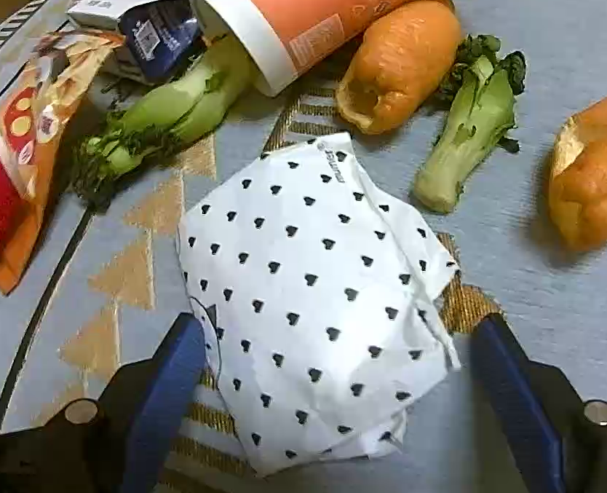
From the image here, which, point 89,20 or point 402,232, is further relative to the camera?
point 89,20

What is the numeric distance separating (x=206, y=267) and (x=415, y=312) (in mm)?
60

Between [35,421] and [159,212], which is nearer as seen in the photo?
[35,421]

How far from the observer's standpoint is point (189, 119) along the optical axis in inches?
6.21

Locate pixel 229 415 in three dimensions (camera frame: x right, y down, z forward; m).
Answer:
(-0.021, 0.047, 0.117)

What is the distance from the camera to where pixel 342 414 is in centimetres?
10.0

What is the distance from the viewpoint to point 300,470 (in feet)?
0.351

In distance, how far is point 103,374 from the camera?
12.7cm

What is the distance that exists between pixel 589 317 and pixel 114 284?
0.497ft

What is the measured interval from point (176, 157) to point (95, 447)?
0.395ft

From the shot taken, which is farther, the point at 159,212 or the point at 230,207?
the point at 159,212

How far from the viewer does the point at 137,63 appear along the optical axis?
17.3 centimetres

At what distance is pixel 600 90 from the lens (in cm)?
15.7

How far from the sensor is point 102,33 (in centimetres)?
15.8

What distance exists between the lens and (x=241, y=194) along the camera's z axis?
0.132 meters

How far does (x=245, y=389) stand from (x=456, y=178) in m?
0.090

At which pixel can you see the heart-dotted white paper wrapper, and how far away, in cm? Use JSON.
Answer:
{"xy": [322, 293], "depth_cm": 10.9}

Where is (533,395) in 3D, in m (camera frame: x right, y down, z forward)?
(0.046, 0.031, 0.079)
